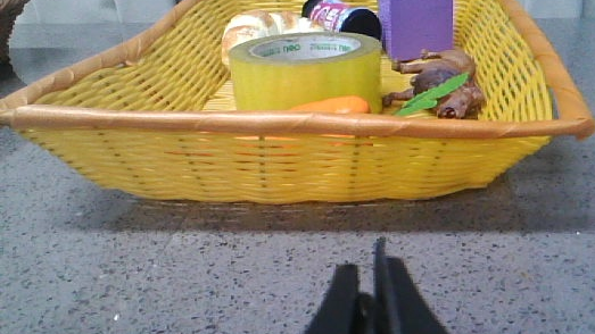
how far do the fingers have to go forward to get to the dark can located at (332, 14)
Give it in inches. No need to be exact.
Only counting the approach direction, the dark can located at (332, 14) is forward of the fingertip plane by 17 in.
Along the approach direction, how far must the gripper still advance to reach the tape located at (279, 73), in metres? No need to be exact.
Moving straight along its axis, the tool tip reaches the level of the tape located at (279, 73) after 0.26 m.
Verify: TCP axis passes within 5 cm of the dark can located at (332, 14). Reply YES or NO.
YES
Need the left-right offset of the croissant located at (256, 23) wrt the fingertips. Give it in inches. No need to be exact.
To be in line with the croissant located at (256, 23), the fingertips should slide 4 in to the left.
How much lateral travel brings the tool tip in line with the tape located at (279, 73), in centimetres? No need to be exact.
The arm's lateral step to align the jaws with the tape located at (279, 73) is 6 cm to the left.
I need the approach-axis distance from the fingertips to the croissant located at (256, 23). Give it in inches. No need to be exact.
The remaining forward travel before the fingers are even with the croissant located at (256, 23) is 16 in.
